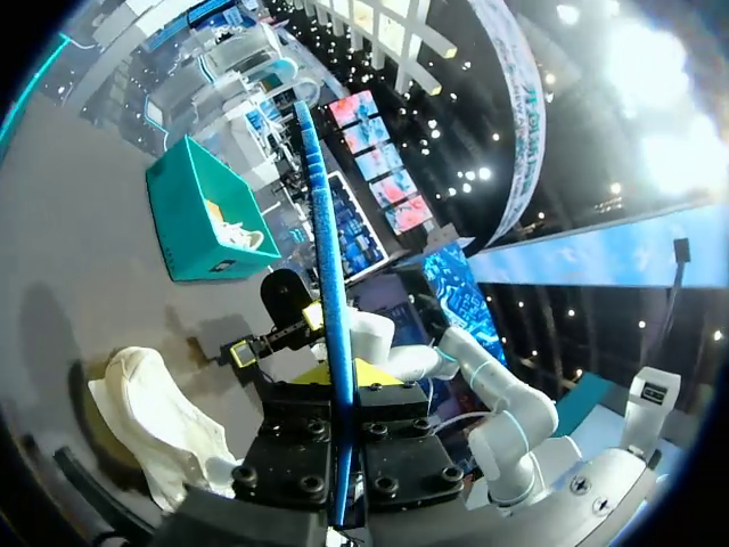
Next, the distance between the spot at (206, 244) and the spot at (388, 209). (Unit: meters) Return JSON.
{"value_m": 5.98}
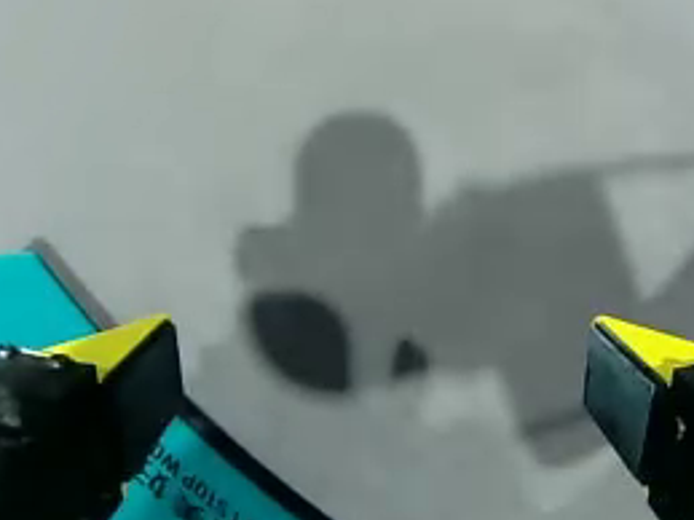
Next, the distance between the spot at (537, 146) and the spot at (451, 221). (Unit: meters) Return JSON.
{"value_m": 0.07}
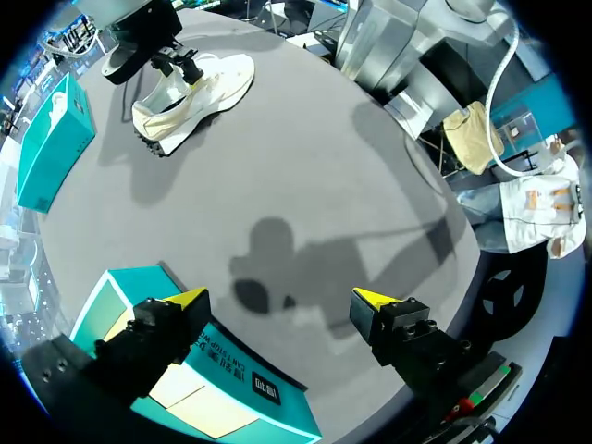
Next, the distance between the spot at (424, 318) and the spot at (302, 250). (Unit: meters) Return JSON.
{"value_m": 0.26}
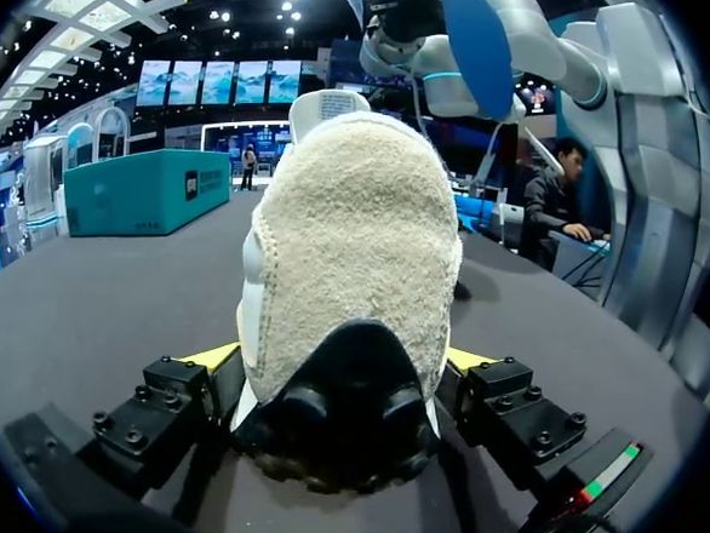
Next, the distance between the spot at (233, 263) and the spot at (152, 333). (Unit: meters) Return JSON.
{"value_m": 0.14}
